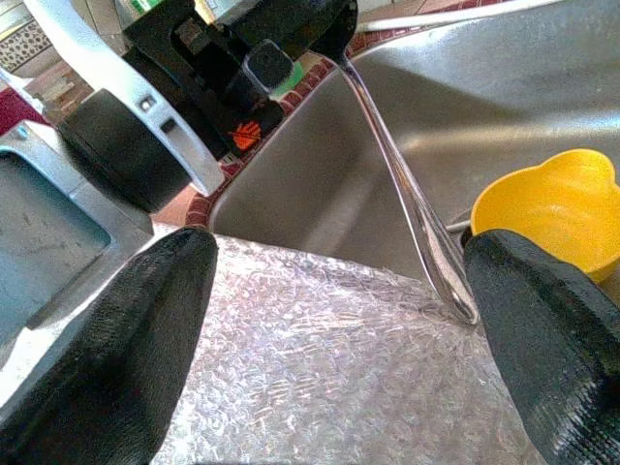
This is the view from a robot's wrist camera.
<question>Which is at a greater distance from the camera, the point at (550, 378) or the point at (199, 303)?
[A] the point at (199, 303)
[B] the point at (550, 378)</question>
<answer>[A]</answer>
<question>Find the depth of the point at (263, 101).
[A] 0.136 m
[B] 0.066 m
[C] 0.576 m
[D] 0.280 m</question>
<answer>[A]</answer>
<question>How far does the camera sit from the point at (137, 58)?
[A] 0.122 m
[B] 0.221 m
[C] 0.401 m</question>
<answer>[A]</answer>
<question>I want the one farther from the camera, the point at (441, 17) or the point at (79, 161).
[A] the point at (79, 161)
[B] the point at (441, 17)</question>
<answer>[B]</answer>
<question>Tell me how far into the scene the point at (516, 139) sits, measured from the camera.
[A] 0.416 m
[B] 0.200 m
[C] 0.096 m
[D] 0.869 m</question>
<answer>[A]</answer>
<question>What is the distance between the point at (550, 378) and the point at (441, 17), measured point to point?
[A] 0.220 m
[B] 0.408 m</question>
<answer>[B]</answer>
